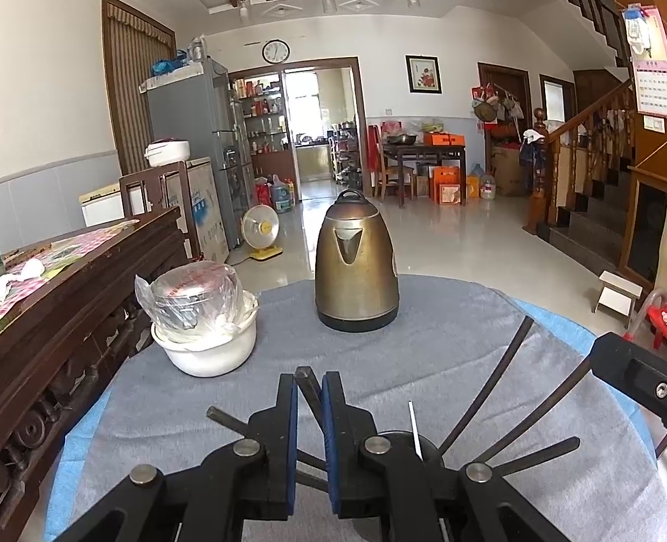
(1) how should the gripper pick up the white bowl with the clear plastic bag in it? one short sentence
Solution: Grip the bowl by its rim, keep it level and avoid snagging the loose plastic.
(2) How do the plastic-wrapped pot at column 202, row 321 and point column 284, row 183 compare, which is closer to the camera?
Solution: The plastic-wrapped pot at column 202, row 321
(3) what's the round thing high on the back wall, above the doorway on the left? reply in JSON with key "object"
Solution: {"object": "wall clock"}
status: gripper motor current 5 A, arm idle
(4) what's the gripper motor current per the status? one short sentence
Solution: The gripper motor current is 5 A.
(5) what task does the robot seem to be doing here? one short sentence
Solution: It seems to be a tabletop manipulation task, with the gripper reaching over the cloth-covered table, but the exact goal isn't clear.
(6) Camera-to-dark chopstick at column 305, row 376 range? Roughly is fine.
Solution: 12 cm
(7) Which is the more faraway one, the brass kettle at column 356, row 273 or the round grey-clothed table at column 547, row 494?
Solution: The brass kettle
